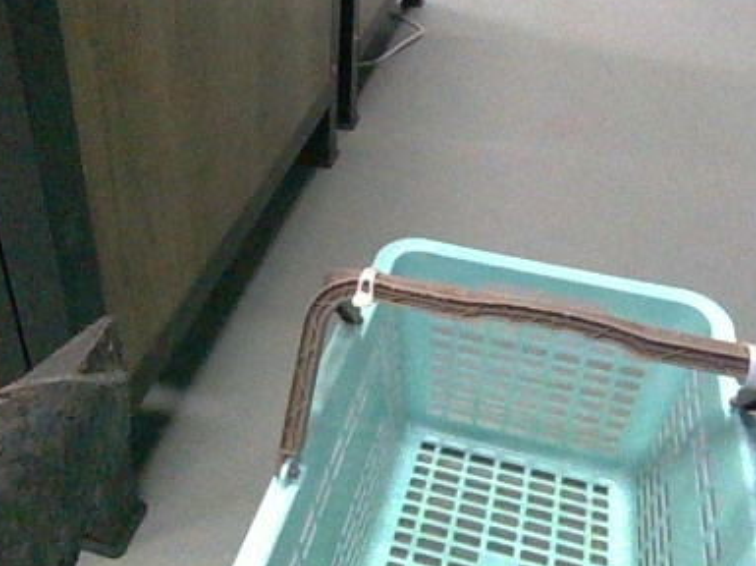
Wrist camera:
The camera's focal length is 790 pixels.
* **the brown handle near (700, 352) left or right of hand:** Right.
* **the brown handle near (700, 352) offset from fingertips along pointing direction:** 23.0 centimetres.
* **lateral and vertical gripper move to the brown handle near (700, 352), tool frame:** 16.1 centimetres right and 21.6 centimetres down.
